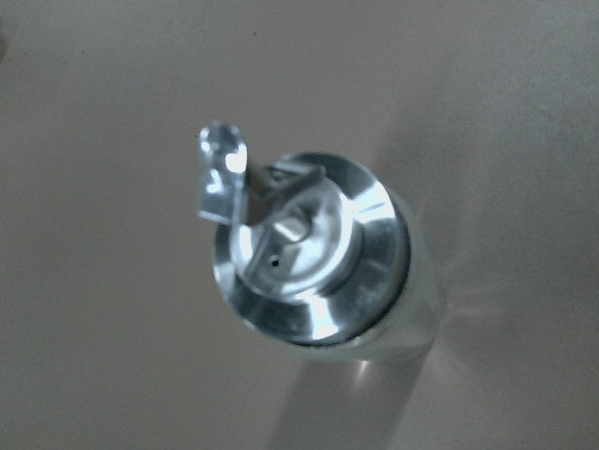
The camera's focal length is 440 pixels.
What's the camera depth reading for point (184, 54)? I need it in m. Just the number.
0.375
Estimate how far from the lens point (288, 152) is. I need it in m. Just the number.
0.314
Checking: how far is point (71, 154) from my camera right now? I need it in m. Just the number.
0.391
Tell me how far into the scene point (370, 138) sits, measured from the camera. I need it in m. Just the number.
0.295
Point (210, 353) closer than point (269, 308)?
no
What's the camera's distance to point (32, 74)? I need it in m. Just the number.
0.442
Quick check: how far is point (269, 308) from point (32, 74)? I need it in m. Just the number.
0.454
